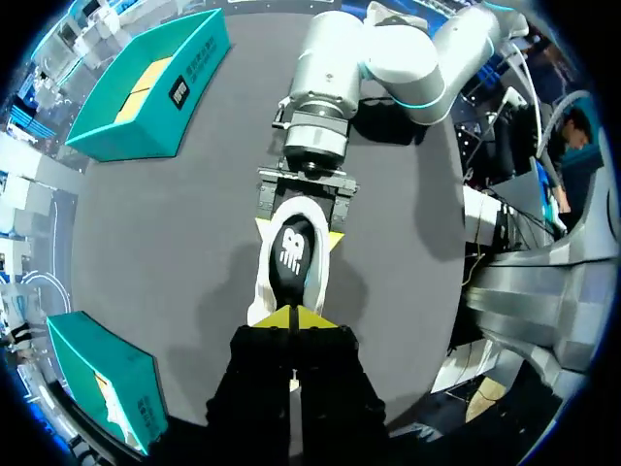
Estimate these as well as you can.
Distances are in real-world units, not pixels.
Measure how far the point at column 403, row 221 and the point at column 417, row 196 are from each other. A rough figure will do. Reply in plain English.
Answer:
About 62 millimeters apart.
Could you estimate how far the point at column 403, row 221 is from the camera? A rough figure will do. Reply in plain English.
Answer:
It's 335 millimeters away.
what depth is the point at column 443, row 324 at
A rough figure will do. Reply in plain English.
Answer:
It's roughly 316 millimeters from the lens.
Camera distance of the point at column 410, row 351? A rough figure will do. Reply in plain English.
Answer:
Estimated at 308 millimeters.
